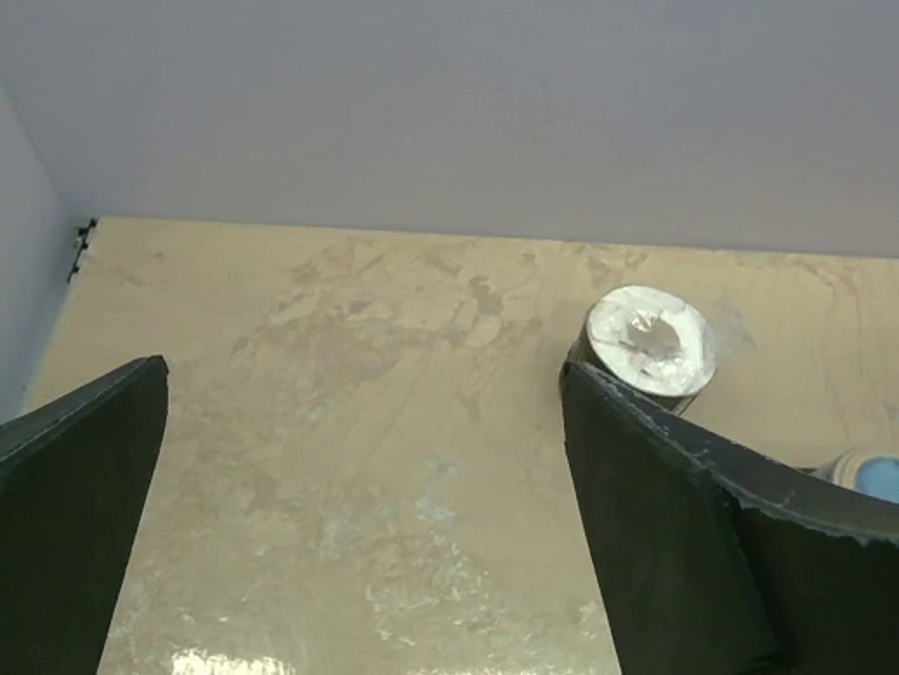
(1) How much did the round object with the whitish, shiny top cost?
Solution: The photo gives no indication of its price, so I can't tell.
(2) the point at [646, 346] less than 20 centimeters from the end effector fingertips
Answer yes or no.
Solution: No.
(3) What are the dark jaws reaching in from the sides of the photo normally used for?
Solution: Gripping and picking up objects
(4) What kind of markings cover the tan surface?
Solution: Blotchy, irregular stains and scuffs
